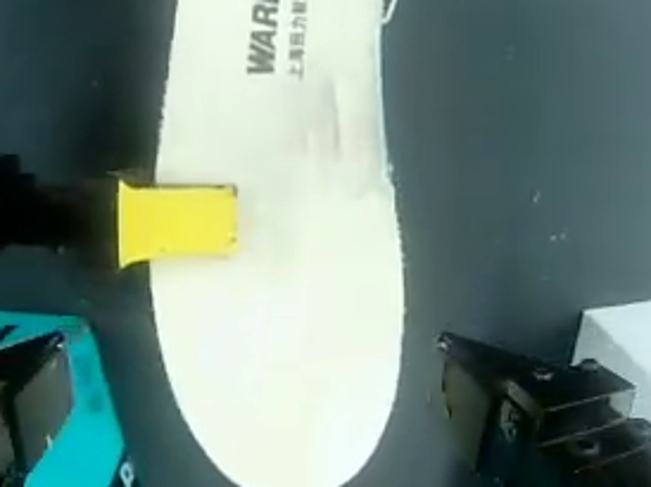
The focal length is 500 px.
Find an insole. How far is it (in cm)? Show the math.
Position in the image: (283, 331)
Edge pixels: (157, 174), (385, 161)
Apparent size = √((385 − 157)² + (174 − 161)²) = 228 px
Physical size ≈ 7.2 cm
Distance from the camera = focal length × physical size ÷ apparent size = 500 × 7.2 ÷ 228 = 15.8 cm
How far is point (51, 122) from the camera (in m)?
0.328
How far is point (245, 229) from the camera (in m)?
0.159
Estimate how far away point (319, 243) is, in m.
0.158
